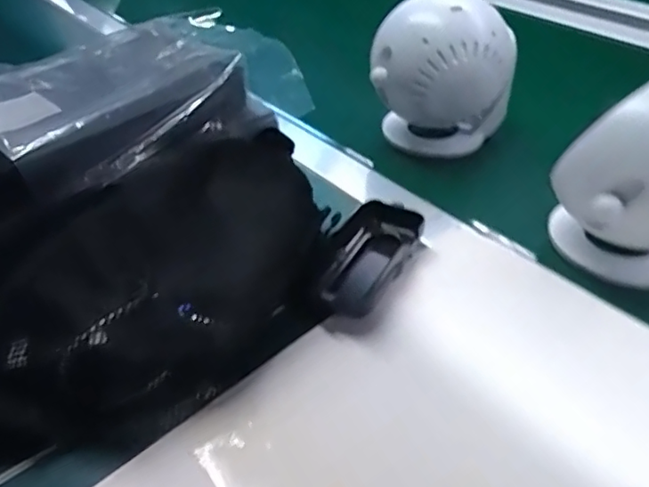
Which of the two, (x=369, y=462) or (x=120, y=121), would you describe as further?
(x=120, y=121)

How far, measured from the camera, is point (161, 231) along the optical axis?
0.39 meters

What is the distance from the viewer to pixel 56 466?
1.074 ft

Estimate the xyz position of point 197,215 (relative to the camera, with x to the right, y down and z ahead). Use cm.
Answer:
(-8.6, -1.9, 39.6)

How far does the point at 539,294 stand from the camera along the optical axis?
16.77 inches

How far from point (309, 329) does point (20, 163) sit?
8.62 inches

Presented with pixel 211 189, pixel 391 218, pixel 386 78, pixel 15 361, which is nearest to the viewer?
pixel 15 361

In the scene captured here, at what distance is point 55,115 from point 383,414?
306 mm

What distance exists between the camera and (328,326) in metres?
0.39

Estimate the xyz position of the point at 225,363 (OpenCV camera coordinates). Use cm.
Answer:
(-6.0, 7.2, 36.2)

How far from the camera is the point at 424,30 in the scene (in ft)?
1.60

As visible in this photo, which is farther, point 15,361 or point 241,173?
point 241,173

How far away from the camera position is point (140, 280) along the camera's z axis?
0.36 m

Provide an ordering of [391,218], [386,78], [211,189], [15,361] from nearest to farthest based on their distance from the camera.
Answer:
1. [15,361]
2. [211,189]
3. [391,218]
4. [386,78]

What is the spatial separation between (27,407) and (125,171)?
177mm

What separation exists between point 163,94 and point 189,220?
0.360 ft

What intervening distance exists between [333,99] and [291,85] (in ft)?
5.79

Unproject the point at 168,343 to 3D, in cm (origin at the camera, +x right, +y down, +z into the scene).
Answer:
(-9.1, 5.8, 34.7)

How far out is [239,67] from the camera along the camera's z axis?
47.6cm

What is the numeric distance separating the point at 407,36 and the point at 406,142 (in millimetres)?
108

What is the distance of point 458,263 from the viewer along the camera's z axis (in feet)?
1.45

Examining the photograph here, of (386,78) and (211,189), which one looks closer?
(211,189)

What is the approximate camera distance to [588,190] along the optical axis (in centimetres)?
39.8
